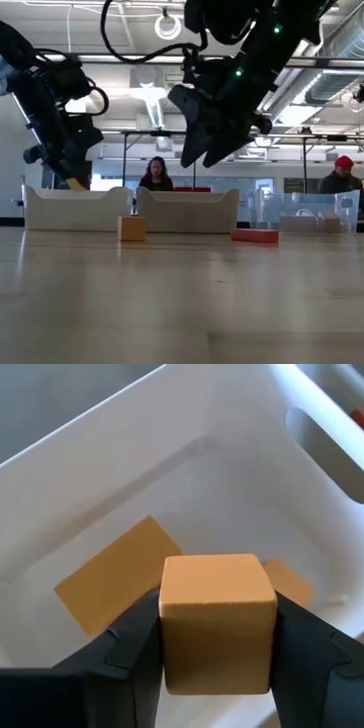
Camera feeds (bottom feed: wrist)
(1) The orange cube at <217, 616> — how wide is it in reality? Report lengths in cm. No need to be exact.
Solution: I'd put it at 3 cm.
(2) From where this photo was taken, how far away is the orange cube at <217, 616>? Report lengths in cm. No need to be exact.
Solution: The orange cube at <217, 616> sits about 8 cm away.
